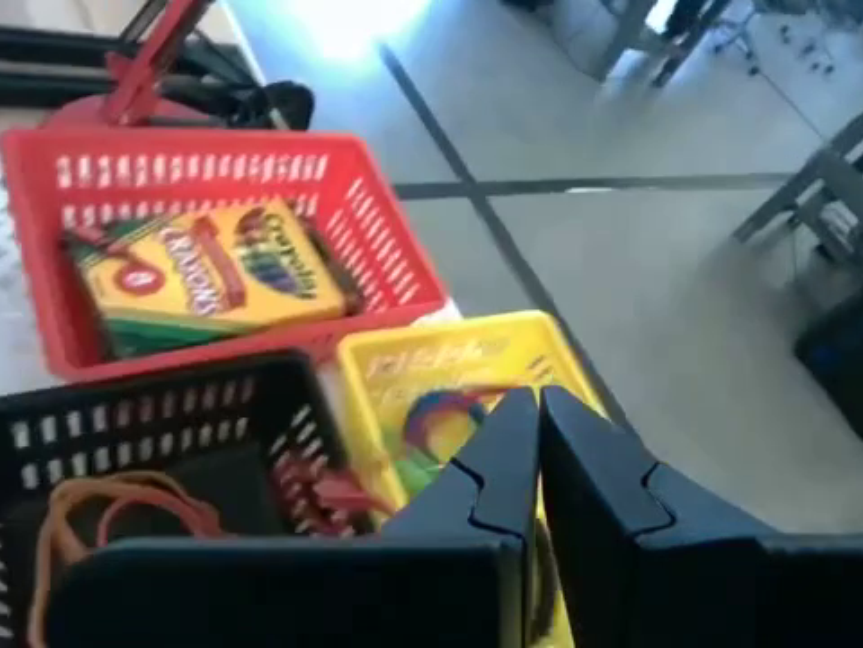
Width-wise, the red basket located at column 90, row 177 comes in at 15.3 cm.
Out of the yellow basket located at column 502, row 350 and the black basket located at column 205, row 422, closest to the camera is the black basket.
